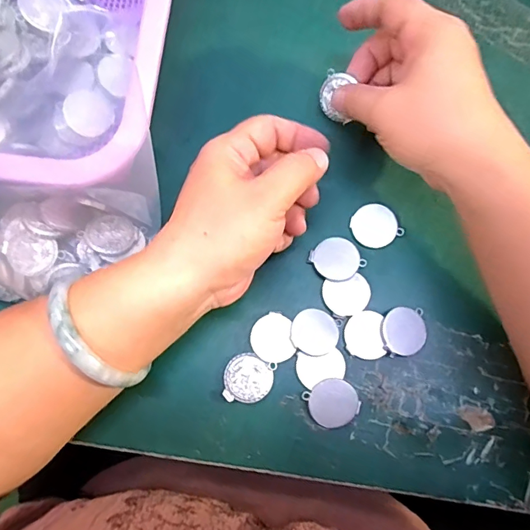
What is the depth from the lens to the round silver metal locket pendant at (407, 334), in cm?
27.3
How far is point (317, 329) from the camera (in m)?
0.269
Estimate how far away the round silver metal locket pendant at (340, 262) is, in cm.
28.2
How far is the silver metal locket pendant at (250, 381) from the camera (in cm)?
26.9
